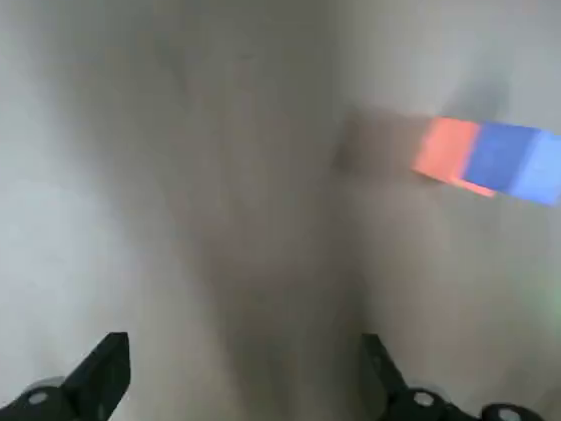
From the viewpoint of this photo, the stacked blocks at pixel (497,157) are 0.357 m away.
For the surface at (141,40) versus the surface at (330,8), closer to the camera is the surface at (141,40).
The camera depth at the surface at (463,43) is 0.419 m.
